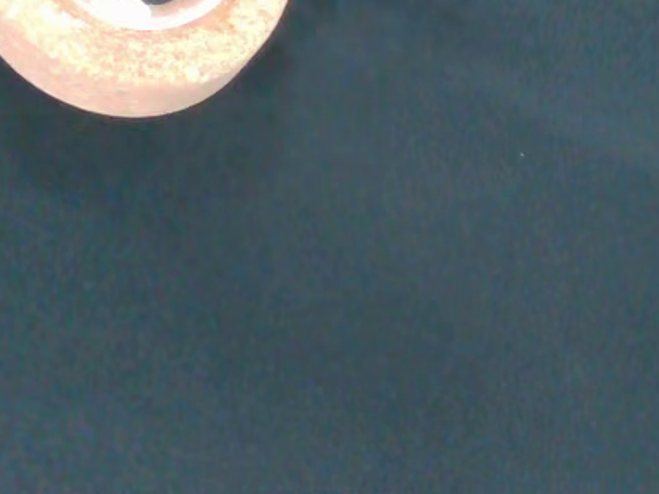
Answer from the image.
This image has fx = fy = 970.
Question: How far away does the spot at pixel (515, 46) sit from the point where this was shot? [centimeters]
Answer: 30.4 cm

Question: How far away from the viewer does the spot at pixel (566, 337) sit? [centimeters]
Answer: 30.0 cm

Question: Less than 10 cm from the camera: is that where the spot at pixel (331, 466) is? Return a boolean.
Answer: false

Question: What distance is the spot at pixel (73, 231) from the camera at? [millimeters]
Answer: 254 mm

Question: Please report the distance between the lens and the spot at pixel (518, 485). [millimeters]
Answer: 289 mm

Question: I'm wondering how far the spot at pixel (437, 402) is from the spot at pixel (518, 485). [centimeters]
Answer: 3.7 cm

